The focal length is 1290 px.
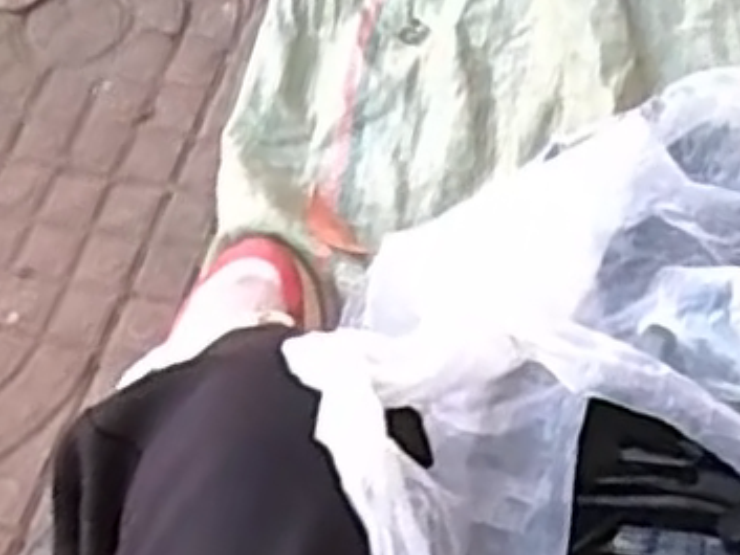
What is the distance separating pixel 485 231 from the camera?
1.527 ft

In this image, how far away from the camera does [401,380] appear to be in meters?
0.431

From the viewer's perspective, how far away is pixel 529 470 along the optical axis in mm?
455

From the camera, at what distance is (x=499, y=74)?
0.960 m

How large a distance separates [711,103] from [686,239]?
0.280ft

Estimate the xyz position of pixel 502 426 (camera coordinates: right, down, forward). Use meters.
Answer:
(0.048, 0.053, 0.468)

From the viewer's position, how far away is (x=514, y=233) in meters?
0.464

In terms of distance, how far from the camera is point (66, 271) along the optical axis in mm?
957

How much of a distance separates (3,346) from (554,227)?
22.57 inches

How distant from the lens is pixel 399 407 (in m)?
0.431

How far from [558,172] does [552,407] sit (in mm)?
85

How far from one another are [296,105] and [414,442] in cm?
57.1

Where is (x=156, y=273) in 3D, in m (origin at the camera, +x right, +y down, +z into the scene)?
(-0.143, -0.005, 0.950)

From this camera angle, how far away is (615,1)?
37.58 inches

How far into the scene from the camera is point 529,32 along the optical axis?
0.972 meters

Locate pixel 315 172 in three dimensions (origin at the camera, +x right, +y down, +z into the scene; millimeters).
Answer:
(-37, -76, 954)

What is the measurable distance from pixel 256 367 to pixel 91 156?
62.7 centimetres
